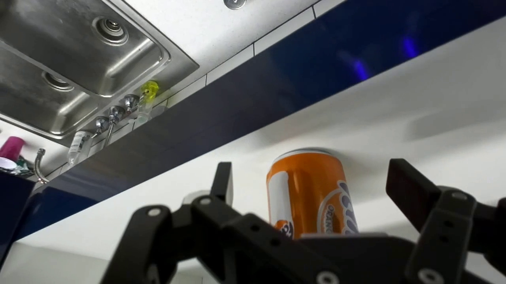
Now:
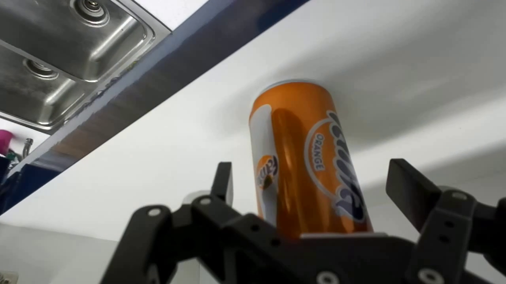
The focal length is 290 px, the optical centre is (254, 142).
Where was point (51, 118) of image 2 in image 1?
[64, 129]
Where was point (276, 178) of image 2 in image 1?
hidden
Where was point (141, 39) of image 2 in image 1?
[157, 60]
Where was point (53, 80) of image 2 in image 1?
[68, 92]
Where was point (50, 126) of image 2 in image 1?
[61, 136]
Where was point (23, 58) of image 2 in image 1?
[42, 71]
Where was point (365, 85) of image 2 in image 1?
[371, 151]
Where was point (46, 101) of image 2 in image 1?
[60, 112]
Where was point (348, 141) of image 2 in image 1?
[353, 191]
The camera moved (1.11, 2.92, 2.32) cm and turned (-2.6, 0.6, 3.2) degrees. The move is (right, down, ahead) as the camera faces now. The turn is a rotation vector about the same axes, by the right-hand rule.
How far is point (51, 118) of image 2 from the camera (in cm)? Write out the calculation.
Same point in image 1: (64, 129)
Lens distortion: small
Without the rotation = (64, 129) rotated by (2.6, -0.6, -3.2) degrees = (58, 126)
Parallax in y = 126 - 118 = 8 px, too small to triangulate
Depth by eye ≈ 117.6 cm
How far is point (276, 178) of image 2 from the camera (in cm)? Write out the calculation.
Same point in image 1: hidden, so can't triangulate
Depth by eye ≈ 14.8 cm
